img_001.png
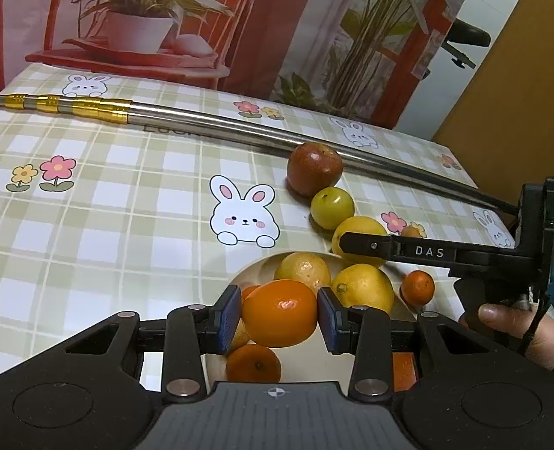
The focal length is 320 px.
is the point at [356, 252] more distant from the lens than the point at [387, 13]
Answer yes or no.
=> No
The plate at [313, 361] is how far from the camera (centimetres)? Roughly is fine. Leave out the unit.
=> 24
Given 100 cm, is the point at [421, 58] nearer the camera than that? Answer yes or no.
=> Yes
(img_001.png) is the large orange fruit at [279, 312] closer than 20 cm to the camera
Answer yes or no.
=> Yes
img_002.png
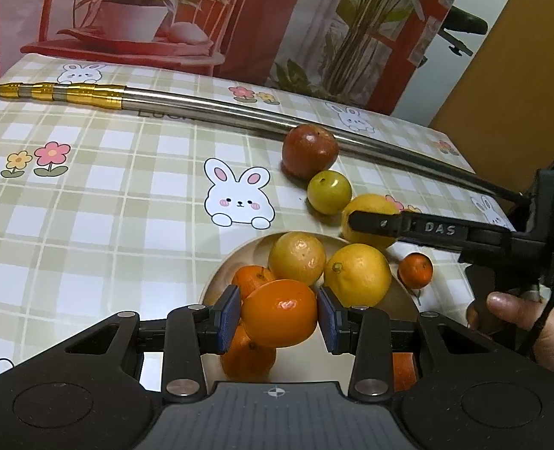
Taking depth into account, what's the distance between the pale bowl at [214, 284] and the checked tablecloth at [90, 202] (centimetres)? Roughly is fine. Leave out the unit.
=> 14
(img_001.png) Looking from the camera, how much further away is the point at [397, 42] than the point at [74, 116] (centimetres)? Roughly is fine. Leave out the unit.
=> 32
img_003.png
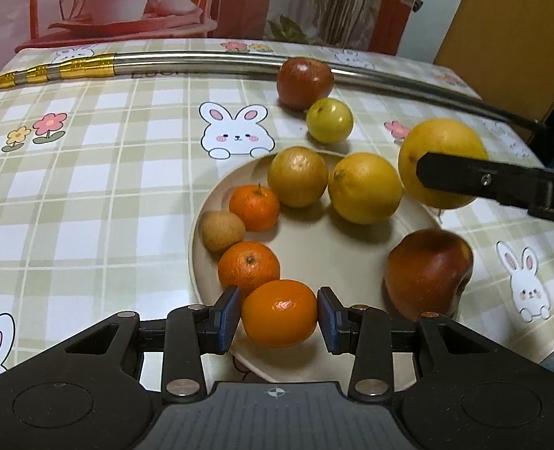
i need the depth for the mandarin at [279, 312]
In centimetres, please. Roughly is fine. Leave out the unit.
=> 13
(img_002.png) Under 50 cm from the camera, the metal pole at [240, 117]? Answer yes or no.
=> Yes
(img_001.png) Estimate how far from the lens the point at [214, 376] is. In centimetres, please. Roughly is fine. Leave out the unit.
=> 20
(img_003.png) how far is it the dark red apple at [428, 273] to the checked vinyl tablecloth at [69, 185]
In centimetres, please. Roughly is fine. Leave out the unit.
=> 28
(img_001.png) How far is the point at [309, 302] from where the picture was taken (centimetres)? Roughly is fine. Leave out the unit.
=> 14
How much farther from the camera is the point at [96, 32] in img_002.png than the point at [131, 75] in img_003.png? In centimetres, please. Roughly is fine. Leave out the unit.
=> 15
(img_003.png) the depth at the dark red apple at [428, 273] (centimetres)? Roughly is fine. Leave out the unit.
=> 18
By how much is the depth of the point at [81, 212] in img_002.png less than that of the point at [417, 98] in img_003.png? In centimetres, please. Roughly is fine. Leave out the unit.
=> 20
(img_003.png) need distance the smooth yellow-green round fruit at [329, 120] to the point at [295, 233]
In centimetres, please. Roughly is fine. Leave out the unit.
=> 13
